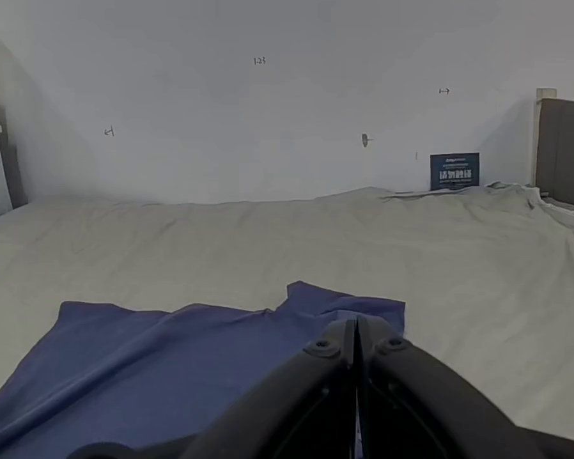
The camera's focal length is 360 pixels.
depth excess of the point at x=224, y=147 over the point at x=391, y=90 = 178 mm
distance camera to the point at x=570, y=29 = 853 mm
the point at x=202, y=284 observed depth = 733 mm
